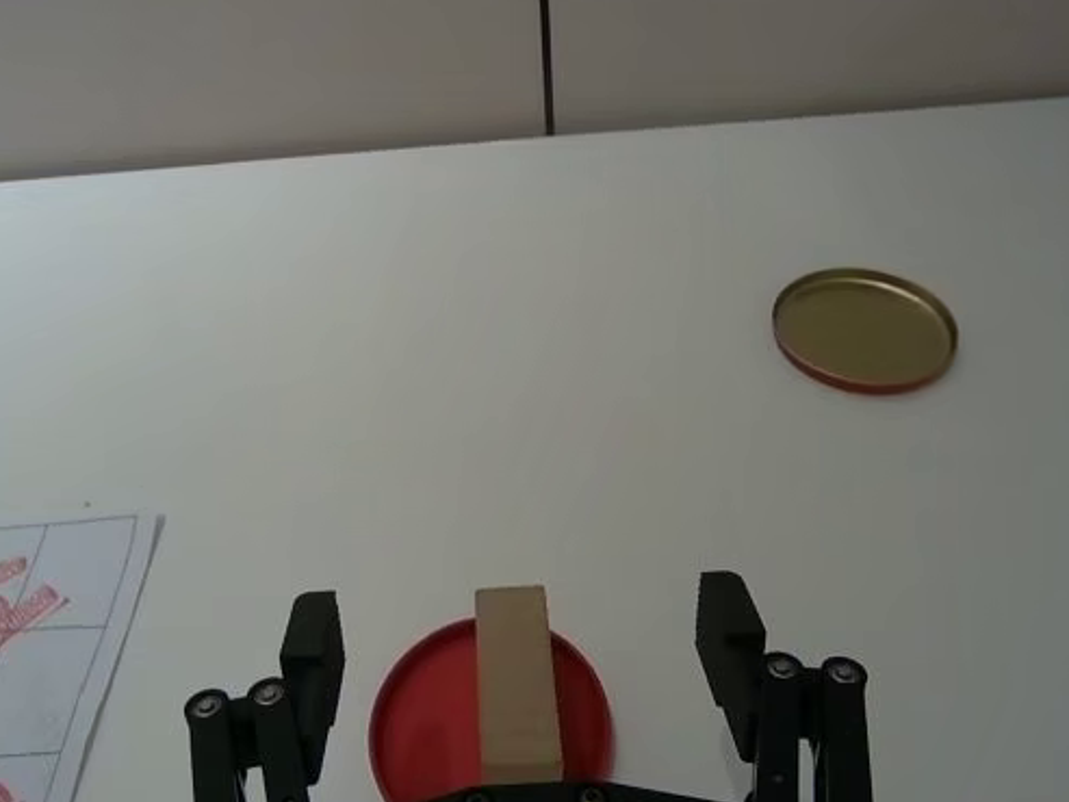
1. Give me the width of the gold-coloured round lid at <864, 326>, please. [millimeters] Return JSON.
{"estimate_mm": 64}
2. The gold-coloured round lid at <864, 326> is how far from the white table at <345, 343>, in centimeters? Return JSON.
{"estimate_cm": 19.6}
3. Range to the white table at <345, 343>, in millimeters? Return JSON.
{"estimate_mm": 338}
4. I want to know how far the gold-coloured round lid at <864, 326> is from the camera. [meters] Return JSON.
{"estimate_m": 0.314}
